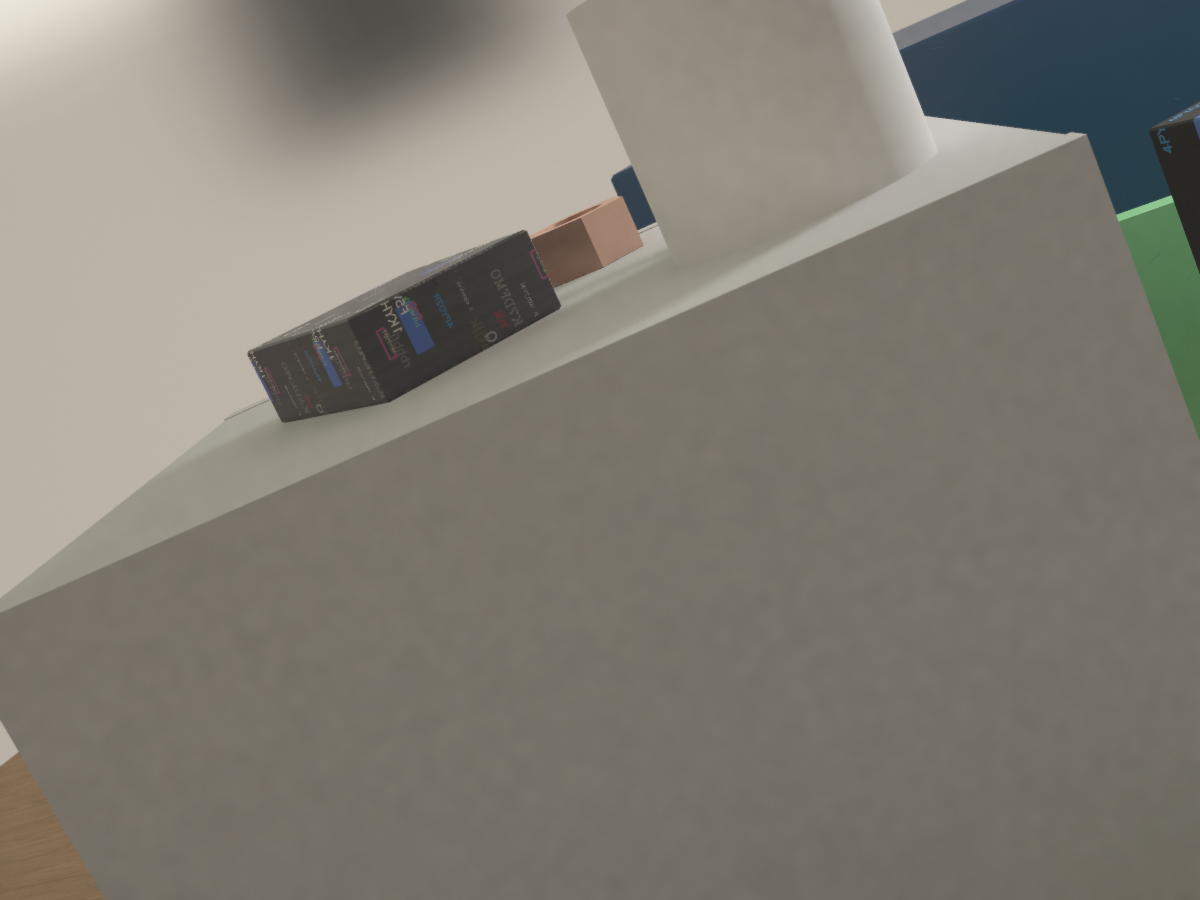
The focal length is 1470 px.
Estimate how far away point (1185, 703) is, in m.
0.384
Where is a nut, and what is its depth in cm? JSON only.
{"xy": [586, 241], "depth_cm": 54.8}
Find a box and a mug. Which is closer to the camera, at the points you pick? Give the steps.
Box: at (405, 330), depth ≈ 45.5 cm
Mug: at (752, 111), depth ≈ 41.1 cm
Depths: 41.1 < 45.5
Closer to the camera: mug
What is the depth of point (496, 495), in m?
0.377
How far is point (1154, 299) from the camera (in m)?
0.832
